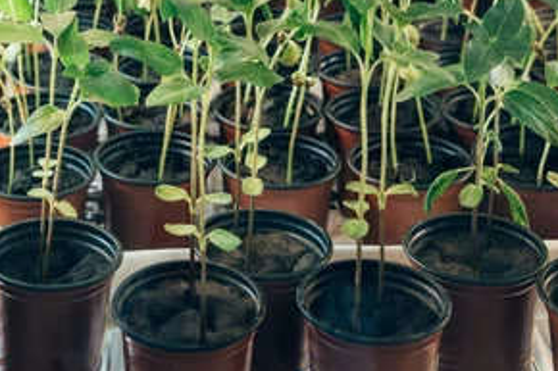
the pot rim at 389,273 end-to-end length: 0.1 m.
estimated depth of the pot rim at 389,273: 1.3 m.
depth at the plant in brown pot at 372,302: 1.3 m.
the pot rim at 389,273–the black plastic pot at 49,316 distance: 0.2 m.
